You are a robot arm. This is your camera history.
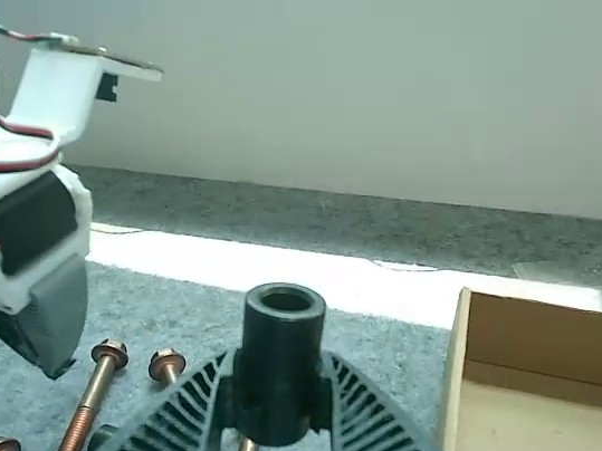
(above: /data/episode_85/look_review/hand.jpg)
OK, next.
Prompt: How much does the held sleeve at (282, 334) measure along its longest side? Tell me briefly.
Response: Somewhere around 3.9 centimetres.

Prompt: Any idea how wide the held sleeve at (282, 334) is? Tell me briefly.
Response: The held sleeve at (282, 334): about 1.9 centimetres.

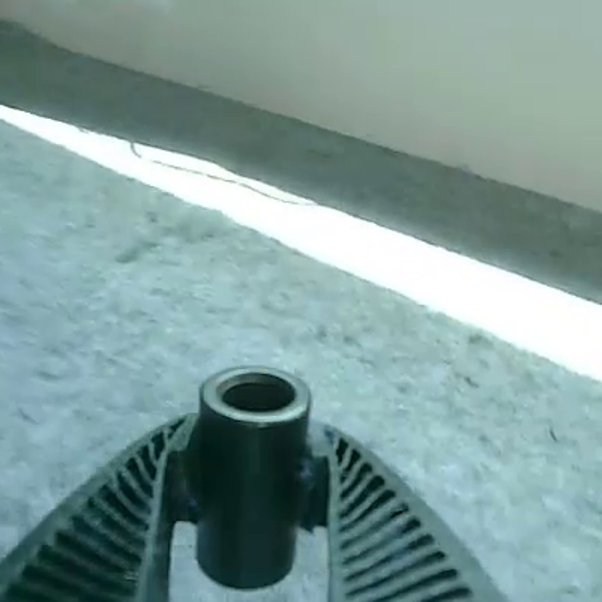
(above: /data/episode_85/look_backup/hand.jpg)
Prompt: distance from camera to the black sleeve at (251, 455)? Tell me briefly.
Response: Maybe 10.8 centimetres.

